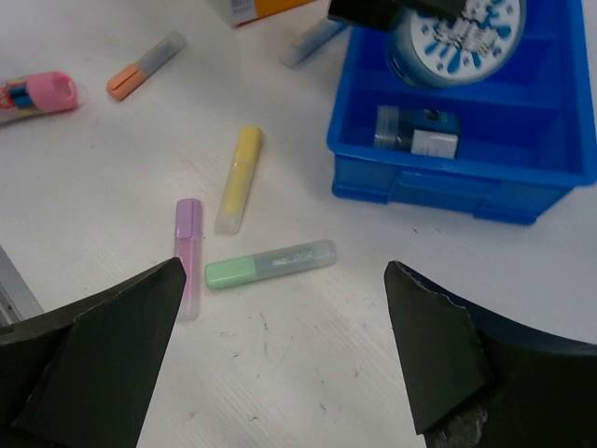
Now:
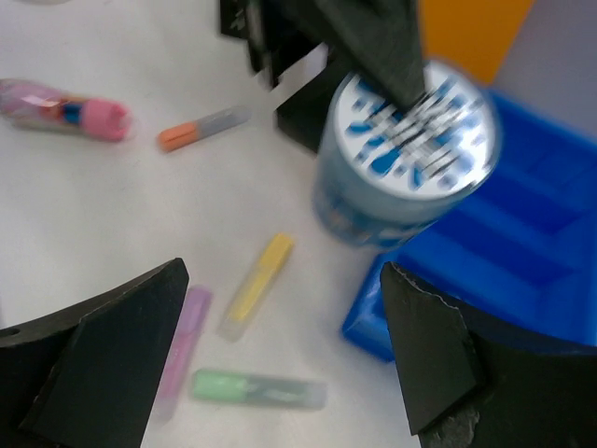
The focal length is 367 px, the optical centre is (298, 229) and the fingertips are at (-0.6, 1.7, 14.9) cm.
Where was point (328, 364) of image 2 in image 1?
[329, 222]
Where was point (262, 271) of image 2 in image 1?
[240, 164]
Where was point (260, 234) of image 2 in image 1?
[229, 137]
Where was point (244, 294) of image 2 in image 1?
[228, 188]
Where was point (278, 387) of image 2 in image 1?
[287, 257]
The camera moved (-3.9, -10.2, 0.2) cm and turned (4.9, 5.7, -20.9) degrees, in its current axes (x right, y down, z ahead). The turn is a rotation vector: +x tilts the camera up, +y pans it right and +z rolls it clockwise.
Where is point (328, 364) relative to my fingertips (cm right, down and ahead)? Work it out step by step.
Same point in image 1: (329, 222)
Lens distortion: small
Without the rotation = (329, 222) rotated by (-4.9, -5.7, 20.9) degrees = (288, 258)
Parallax in y = 258 - 364 = -106 px
Pixels from centre = 258 - 229 = 29 px
Depth = (focal length * move down - pixels from centre * move ahead) / parallax = (367 * (-10.2) - 29 * 0.2) / (-106) = (-3743.4 - 5.8) / (-106) = -3749.2 / (-106) = 35.4 cm
Right of the camera = (x - centre x) * depth / focal length = (328 - 298) * 35.4 / 367 = 2.9 cm
Down from the camera = (y - centre y) * depth / focal length = (364 - 229) * 35.4 / 367 = 13.0 cm
Offset = (right, down, depth) - fingertips = (2.9, 13.0, 35.4) - (-0.6, 1.7, 14.9) = (3.5, 11.3, 20.5) cm
Is that point where the fingertips would close? no
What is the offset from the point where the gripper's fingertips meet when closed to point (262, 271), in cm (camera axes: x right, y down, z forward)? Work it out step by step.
Same point in image 1: (240, 164)
Lens distortion: small
Without the rotation = (240, 164) rotated by (-4.9, -5.7, 20.9) degrees = (225, 171)
Parallax in y = 171 - 271 = -100 px
Pixels from centre = 171 - 229 = -58 px
Depth = (focal length * move down - pixels from centre * move ahead) / parallax = (367 * (-10.2) - (-58) * 0.2) / (-100) = (-3743.4 - (-11.6)) / (-100) = -3731.8 / (-100) = 37.3 cm
Right of the camera = (x - centre x) * depth / focal length = (262 - 298) * 37.3 / 367 = -3.7 cm
Down from the camera = (y - centre y) * depth / focal length = (271 - 229) * 37.3 / 367 = 4.3 cm
Offset = (right, down, depth) - fingertips = (-3.7, 4.3, 37.3) - (-0.6, 1.7, 14.9) = (-3.1, 2.6, 22.4) cm
Is that point where the fingertips would close? no
